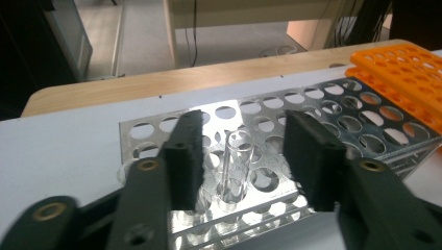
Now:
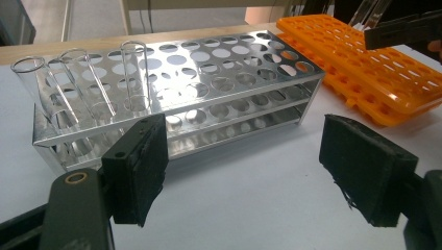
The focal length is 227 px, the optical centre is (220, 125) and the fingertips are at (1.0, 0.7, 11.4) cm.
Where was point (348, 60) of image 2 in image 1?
out of view
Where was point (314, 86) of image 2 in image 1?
[425, 154]
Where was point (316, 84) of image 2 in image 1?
[429, 152]
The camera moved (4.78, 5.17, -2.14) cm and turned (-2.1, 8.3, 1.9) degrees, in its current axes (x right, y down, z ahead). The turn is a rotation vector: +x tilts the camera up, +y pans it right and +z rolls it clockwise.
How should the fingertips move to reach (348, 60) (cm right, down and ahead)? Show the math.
Match in image 1: out of view, so can't triangulate
Depth by eye ≈ 30.3 cm
Right of the camera = (x − centre x) × depth / focal length = (348 − 220) × 30.3 / 227 = 17.1 cm
Down from the camera = (y − centre y) × depth / focal length = (60 − 125) × 30.3 / 227 = -8.7 cm
Offset = (right, down, depth) − fingertips = (17.1, -8.7, 30.3) − (1.0, 0.7, 11.4) = (16.1, -9.4, 18.9) cm
Is that point where the fingertips would close? no
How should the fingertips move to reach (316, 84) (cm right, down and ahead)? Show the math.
Match in image 1: (429, 152)
Lens distortion: small
With the camera's turn undone = (429, 152) rotated by (2.1, -8.3, -1.9) degrees = (375, 135)
Disparity in x = 375 − 316 = 59 px
Pixels from centre = 375 − 220 = 155 px
Depth = (focal length × move right − pixels from centre × move ahead) / disparity = (227 × 4.78 − 155 × (-2.14)) / 59 = (1085.06 − (-331.7)) / 59 = 1416.76 / 59 = 24.0 cm
Right of the camera = (x − centre x) × depth / focal length = (316 − 220) × 24.0 / 227 = 10.1 cm
Down from the camera = (y − centre y) × depth / focal length = (84 − 125) × 24.0 / 227 = -4.3 cm
Offset = (right, down, depth) − fingertips = (10.1, -4.3, 24.0) − (1.0, 0.7, 11.4) = (9.1, -5.0, 12.6) cm
Is that point where the fingertips would close? no
